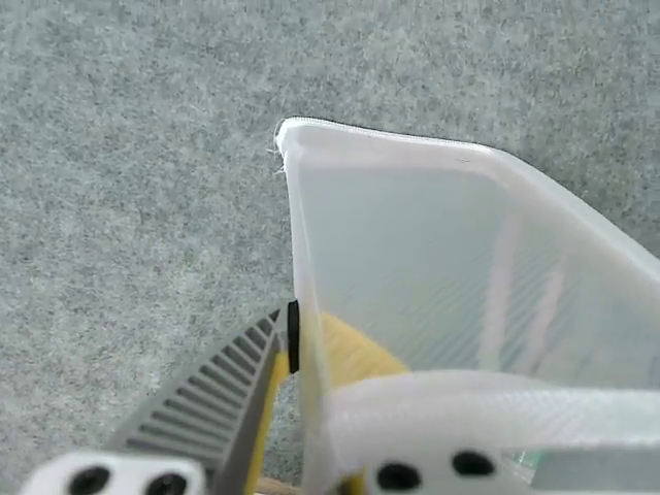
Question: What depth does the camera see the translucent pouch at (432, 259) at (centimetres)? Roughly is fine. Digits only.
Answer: 20

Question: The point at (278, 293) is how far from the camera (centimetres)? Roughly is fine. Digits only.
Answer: 27

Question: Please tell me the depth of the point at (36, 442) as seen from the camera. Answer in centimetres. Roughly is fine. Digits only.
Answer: 27

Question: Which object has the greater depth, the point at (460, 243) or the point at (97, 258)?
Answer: point at (97, 258)

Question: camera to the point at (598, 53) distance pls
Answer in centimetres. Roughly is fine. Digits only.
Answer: 27

